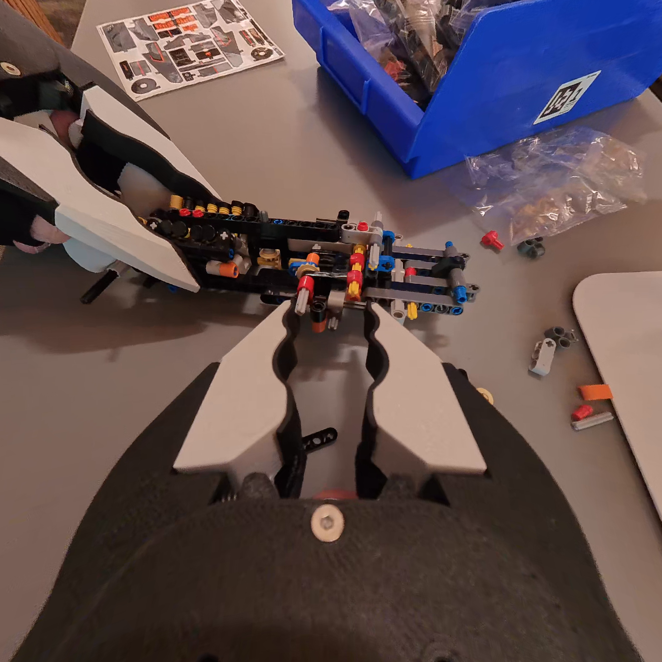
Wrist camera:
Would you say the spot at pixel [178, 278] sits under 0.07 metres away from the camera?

No

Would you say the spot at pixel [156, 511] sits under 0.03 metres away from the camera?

No

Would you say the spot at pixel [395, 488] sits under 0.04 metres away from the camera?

No

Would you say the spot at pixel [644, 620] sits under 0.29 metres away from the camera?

Yes

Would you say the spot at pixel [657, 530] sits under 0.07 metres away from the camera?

No

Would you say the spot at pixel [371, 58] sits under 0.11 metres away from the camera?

No

